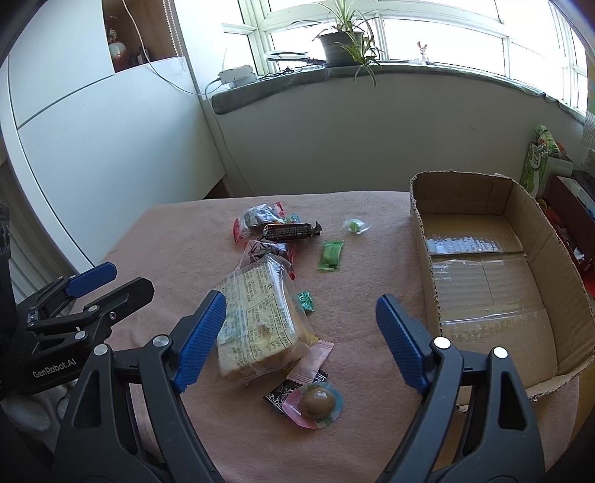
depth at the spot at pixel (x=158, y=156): 556mm.
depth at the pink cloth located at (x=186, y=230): 383mm.
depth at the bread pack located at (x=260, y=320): 177mm.
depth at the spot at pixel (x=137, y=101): 437mm.
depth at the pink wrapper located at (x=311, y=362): 169mm.
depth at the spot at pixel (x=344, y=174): 757mm.
